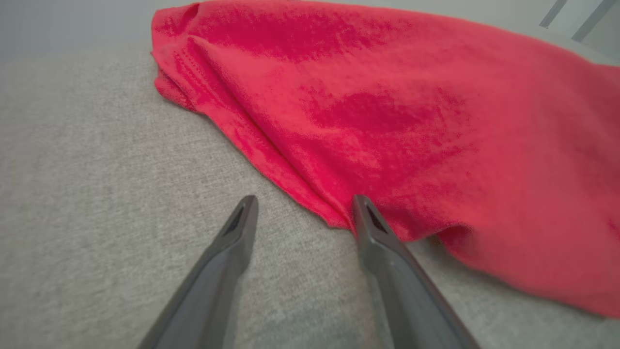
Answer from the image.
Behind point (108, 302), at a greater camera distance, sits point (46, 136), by 4.2 cm.
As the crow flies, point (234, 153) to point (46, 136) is 10.4 cm.
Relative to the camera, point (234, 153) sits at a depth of 11.7 cm.
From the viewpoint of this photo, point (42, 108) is 13.4 cm away.
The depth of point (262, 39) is 14.4 cm.
